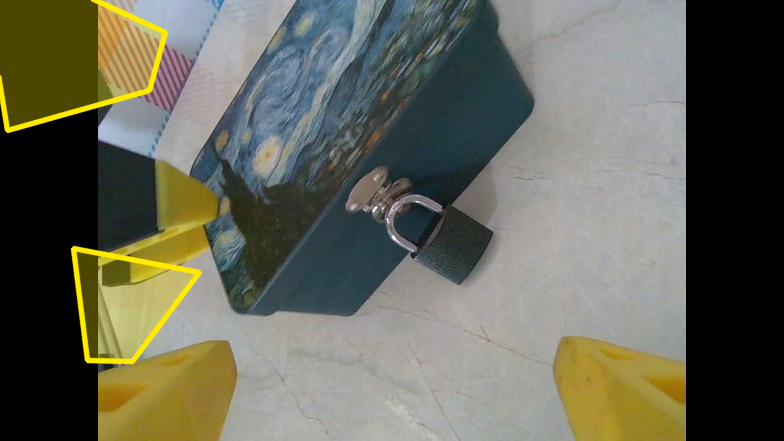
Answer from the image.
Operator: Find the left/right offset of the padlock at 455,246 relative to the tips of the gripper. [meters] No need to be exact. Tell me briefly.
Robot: Should be 0.03 metres to the right.
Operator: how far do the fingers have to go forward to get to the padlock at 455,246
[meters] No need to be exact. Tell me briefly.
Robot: Around 0.07 metres forward.
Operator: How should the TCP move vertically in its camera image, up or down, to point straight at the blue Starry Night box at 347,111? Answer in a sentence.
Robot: Nudge it up.
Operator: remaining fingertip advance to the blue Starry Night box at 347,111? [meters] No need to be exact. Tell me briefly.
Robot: Roughly 0.09 metres ahead of the tips.
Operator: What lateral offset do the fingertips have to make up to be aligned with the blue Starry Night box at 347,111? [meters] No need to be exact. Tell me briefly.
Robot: Approximately 0.02 metres to the left.
